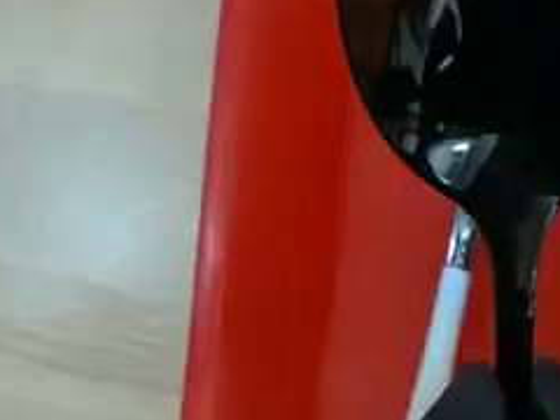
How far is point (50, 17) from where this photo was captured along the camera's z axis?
8.17 inches

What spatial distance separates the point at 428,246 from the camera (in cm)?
15.7

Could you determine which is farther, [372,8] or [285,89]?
[285,89]

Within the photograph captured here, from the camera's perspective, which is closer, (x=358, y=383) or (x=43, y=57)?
(x=358, y=383)

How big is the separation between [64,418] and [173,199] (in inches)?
2.63

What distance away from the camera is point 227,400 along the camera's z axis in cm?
16.2

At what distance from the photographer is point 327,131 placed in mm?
164

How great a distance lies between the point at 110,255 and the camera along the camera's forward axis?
19.9 cm

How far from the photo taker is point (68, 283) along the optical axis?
0.675 ft

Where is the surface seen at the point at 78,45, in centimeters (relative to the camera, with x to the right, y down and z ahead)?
(-4.8, -4.0, 20.3)

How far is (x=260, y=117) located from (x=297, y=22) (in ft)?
0.069

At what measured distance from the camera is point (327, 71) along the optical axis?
16.3cm

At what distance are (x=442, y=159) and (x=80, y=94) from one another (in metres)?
0.130

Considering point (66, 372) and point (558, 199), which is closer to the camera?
point (558, 199)

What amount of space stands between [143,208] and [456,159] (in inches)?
4.46

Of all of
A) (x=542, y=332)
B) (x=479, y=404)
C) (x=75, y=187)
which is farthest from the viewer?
(x=75, y=187)

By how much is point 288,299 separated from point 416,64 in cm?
8.5

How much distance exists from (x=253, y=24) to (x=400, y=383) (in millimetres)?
80

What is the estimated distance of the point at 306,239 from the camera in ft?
0.545

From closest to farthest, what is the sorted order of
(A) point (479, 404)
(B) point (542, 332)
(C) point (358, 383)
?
(A) point (479, 404) < (B) point (542, 332) < (C) point (358, 383)

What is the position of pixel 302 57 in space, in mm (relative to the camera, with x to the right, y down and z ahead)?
(5, -31, 160)

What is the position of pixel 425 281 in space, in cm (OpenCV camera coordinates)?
(3.1, 1.5, 15.7)

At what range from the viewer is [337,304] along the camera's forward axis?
0.549 ft
